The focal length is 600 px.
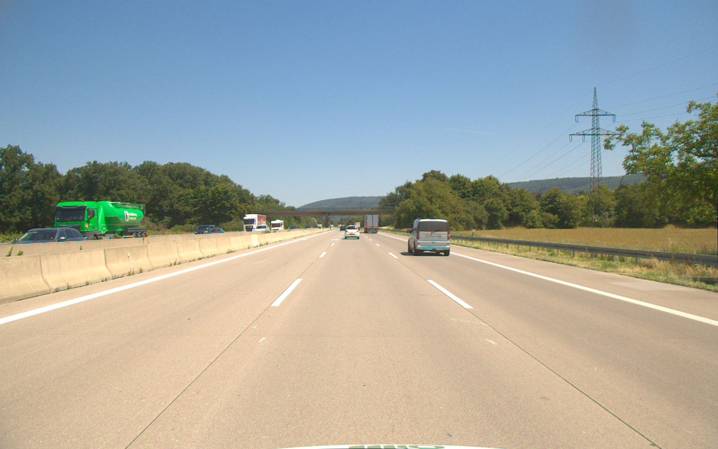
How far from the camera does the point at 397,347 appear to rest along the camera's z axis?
7.72 metres

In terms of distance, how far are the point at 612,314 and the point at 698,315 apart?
1527 millimetres

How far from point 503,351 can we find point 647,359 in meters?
1.66

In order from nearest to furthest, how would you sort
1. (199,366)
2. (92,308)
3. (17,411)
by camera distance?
(17,411), (199,366), (92,308)

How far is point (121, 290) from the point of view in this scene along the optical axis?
14.1m

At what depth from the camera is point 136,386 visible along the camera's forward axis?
18.8ft

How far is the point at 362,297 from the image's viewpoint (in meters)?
13.0

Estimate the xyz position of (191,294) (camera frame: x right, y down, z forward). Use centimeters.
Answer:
(-386, 157, 1344)

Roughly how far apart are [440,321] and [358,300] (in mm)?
2866

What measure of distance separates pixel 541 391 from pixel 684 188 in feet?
96.8

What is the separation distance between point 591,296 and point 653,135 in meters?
23.5

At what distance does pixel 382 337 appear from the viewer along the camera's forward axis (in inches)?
329

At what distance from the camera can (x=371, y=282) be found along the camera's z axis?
16703mm

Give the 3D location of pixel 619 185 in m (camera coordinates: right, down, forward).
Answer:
(14.77, -1.95, 34.96)

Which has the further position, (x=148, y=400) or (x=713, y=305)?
(x=713, y=305)

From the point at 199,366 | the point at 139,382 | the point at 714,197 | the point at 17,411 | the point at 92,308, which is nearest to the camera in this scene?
the point at 17,411

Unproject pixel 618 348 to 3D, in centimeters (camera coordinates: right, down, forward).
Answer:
(323, 155, 770)

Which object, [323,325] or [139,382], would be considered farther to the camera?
[323,325]

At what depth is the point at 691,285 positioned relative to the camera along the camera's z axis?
1649 cm

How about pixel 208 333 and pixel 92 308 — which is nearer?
pixel 208 333

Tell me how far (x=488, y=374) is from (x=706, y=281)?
13.0 metres

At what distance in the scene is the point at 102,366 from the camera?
6666mm

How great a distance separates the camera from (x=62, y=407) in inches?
200
